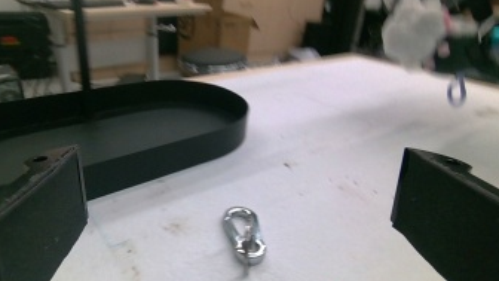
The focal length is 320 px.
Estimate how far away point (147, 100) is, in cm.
39.9
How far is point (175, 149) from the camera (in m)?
0.264
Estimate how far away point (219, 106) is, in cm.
39.3
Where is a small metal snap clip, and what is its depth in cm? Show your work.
Location: (244, 235)
Edges: (230, 242), (259, 229)
Span in pixels = √((259 − 230)² + (242 − 229)²) = 32 px
Physical span ≈ 2.1 cm
Distance = focal length × physical span ÷ span in pixels = 320 × 2.1 ÷ 32 = 21.0 cm
